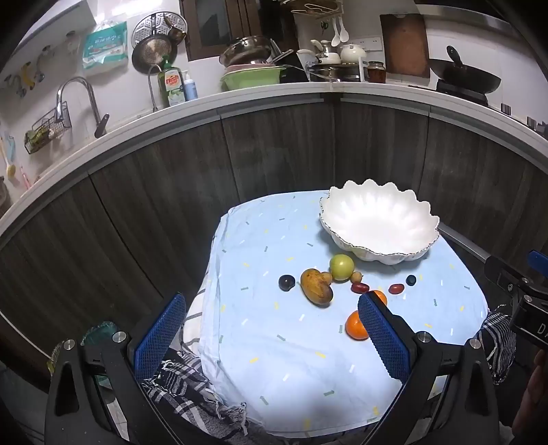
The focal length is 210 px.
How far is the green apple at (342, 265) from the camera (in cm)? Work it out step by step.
Real span ≈ 5.1 cm
Endpoints: (342, 253), (342, 281)
Span in pixels = 281 - 253 = 28 px
Distance = focal length · real span / span in pixels = 210 · 5.1 / 28 = 38.2 cm
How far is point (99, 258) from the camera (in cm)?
49.1
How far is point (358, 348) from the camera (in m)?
0.264
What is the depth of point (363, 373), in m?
0.230
